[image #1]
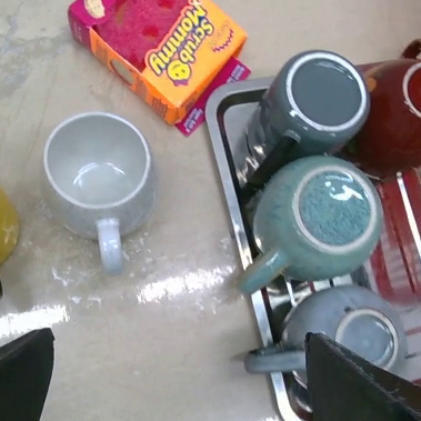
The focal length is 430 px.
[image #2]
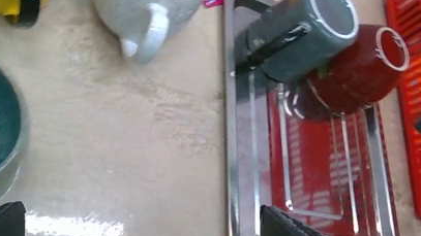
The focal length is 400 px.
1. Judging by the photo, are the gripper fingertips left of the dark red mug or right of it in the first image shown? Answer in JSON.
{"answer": "left"}
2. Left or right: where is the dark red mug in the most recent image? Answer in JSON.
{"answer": "right"}
